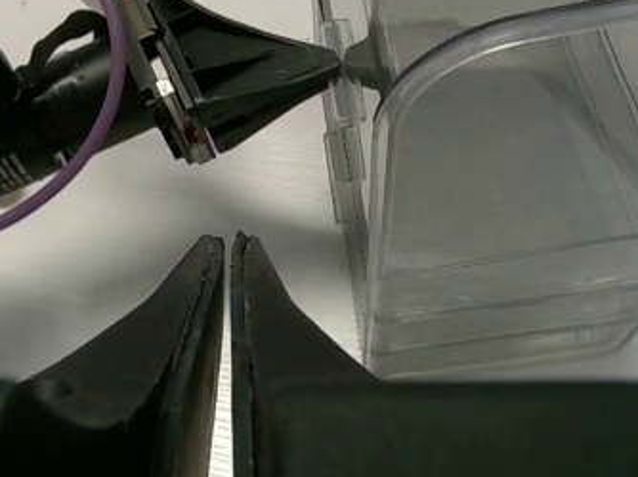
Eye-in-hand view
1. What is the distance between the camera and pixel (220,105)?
37.3cm
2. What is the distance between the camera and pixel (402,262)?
32.0cm
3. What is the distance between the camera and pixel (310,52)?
39.3cm
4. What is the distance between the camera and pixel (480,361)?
46.2cm
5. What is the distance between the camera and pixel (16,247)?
53.4cm
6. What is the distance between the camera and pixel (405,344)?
42.2cm
